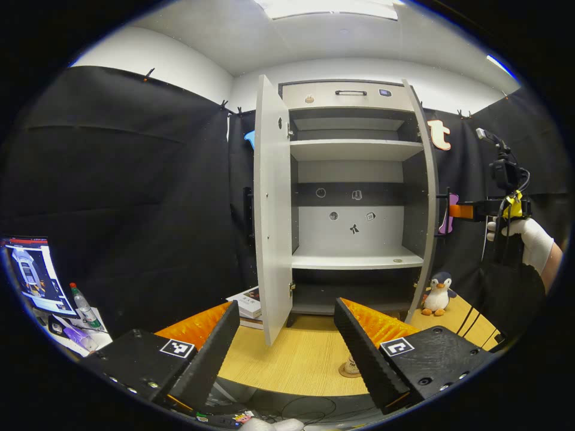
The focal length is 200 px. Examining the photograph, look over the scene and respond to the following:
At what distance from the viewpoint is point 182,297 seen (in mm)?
828

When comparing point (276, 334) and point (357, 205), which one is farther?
point (357, 205)

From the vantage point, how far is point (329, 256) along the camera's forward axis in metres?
0.689

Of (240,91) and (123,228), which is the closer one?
(123,228)

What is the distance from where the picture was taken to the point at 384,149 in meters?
0.579

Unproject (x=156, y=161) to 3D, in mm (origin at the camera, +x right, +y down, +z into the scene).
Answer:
(-613, -292, 714)

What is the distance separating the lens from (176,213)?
0.840 m

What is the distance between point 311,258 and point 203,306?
2.554 feet

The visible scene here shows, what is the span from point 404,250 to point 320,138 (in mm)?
651

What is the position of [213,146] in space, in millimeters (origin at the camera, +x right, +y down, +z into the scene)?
(-446, -473, 1031)

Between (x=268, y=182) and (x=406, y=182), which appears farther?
(x=406, y=182)

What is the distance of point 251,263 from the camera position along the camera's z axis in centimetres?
120.8

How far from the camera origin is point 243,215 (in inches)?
46.51

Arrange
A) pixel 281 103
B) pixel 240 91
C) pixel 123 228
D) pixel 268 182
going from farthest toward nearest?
pixel 240 91 > pixel 123 228 > pixel 281 103 > pixel 268 182

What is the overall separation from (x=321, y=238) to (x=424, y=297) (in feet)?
1.940

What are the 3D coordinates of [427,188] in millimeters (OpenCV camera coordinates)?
(462, -103, 501)

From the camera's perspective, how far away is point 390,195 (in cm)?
75.2

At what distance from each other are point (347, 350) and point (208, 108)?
4.994ft

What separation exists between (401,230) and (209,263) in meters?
1.030

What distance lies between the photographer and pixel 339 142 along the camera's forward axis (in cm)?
54.7

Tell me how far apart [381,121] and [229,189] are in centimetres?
97.0

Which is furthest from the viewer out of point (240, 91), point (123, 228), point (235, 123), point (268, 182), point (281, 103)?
point (240, 91)

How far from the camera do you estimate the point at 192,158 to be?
0.901m
